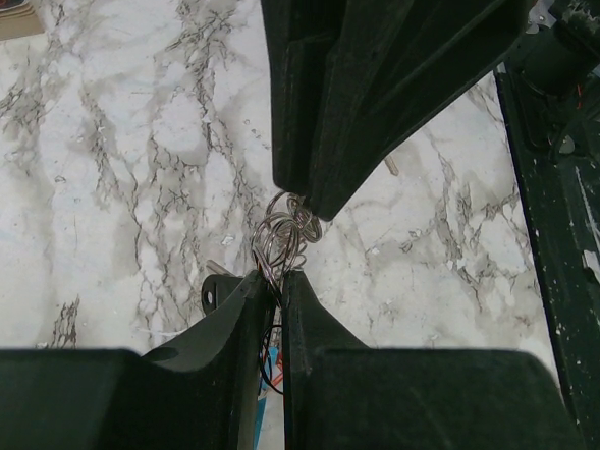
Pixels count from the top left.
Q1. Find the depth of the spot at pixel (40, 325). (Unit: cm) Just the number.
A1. 27

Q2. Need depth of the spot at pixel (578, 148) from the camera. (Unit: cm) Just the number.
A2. 43

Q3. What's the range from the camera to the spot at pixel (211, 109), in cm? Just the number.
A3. 37

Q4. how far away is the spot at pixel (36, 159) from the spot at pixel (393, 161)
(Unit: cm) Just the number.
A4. 31

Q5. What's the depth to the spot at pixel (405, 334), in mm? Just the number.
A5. 313

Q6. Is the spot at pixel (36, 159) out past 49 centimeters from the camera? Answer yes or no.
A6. no

